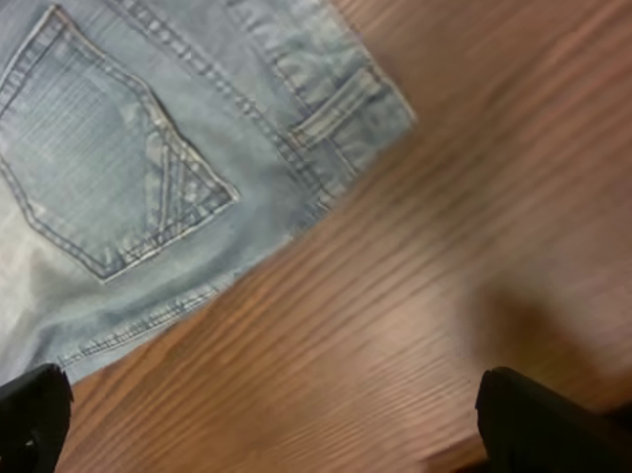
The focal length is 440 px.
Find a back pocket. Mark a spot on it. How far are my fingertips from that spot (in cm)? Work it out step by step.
Where the fingertips would meet: at (272, 389), depth: about 9.5 cm
Back pocket: at (96, 159), depth: about 25.4 cm
Forward = object depth - fingertip depth = 25.4 - 9.5 = 15.9 cm
Right of the fingertips: about -10.3 cm
Down from the fingertips: about -7.6 cm
Distance = sqrt(forward^2 + right^2 + down^2) = sqrt(15.9^2 + (-10.3)^2 + (-7.6)^2) = 20.4 cm
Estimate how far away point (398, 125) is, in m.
0.217
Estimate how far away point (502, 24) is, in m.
0.203
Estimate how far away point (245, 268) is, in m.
0.247
